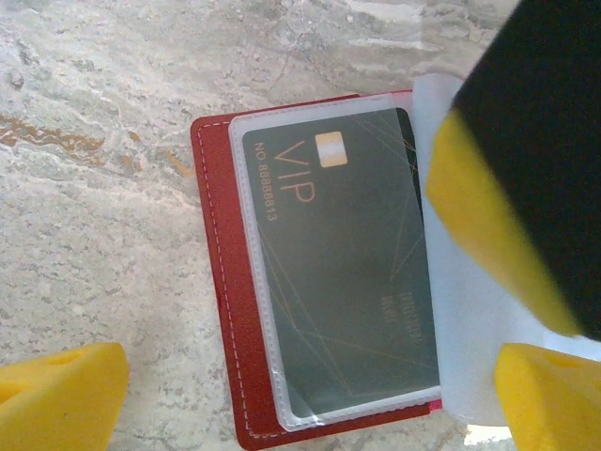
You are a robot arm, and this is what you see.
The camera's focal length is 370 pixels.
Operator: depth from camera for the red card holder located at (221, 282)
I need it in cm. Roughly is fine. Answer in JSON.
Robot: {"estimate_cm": 12}
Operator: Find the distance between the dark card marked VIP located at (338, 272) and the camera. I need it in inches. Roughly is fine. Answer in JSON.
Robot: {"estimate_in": 4}
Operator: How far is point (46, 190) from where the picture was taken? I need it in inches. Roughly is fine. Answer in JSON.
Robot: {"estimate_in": 5}
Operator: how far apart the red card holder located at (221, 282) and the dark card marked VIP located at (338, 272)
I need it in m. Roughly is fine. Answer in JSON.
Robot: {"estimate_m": 0.04}
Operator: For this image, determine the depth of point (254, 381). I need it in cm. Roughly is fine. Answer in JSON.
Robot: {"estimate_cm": 11}
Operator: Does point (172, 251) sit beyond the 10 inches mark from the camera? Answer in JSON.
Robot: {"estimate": false}
